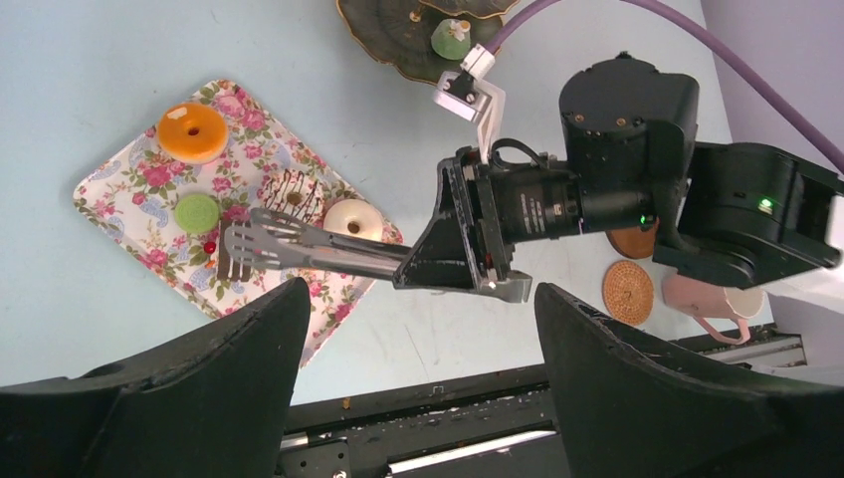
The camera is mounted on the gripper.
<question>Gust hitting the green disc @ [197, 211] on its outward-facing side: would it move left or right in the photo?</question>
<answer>Right</answer>
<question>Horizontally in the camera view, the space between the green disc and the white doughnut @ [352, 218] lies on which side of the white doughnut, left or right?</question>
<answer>Left</answer>
